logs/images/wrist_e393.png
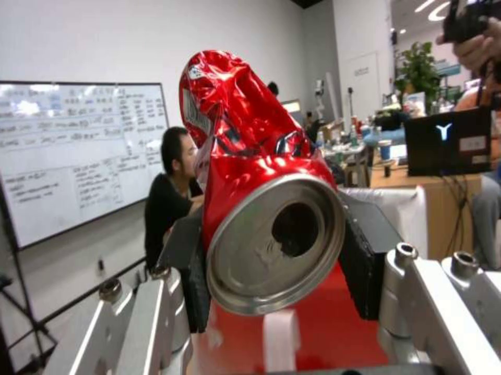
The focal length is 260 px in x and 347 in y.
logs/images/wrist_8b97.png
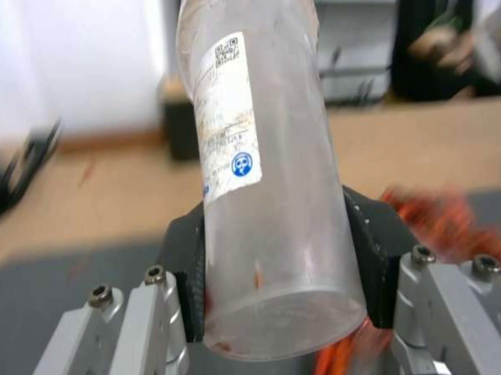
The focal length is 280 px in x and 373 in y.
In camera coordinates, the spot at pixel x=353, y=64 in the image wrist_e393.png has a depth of 17.9 ft.
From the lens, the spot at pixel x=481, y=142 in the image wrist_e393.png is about 3.9 ft away.
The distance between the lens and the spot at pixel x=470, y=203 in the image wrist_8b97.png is 1.1 ft.
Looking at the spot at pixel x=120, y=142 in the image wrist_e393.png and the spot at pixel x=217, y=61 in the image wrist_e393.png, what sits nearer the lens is the spot at pixel x=217, y=61 in the image wrist_e393.png.
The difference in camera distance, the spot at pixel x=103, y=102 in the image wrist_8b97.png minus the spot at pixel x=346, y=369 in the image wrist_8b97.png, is 0.7 ft.
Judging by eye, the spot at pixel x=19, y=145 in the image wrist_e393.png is 6.0 ft from the camera.
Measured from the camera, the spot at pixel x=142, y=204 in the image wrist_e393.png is 9.0 ft away.
